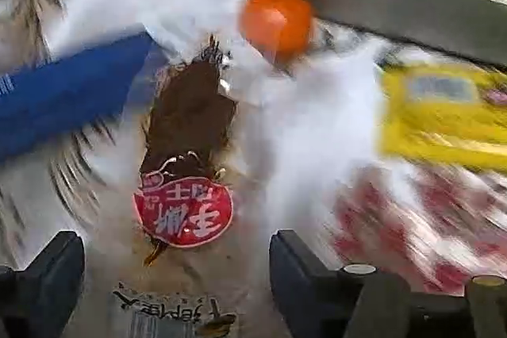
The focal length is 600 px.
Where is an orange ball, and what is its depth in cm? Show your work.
Location: (277, 18)
Edges: (241, 9), (311, 39)
Size in the image = √((311 - 241)² + (39 - 9)²) = 76 px
True size ≈ 3.3 cm
Distance = focal length · true size / size in the image = 600 · 3.3 / 76 = 26.1 cm
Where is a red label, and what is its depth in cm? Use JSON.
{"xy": [183, 213], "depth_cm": 14.7}
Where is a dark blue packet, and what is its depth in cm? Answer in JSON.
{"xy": [4, 120], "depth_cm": 21.1}
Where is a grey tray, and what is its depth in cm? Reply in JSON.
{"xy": [486, 24], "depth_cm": 22.0}
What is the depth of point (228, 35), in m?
0.26
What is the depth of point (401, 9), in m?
0.24
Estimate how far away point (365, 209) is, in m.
0.18
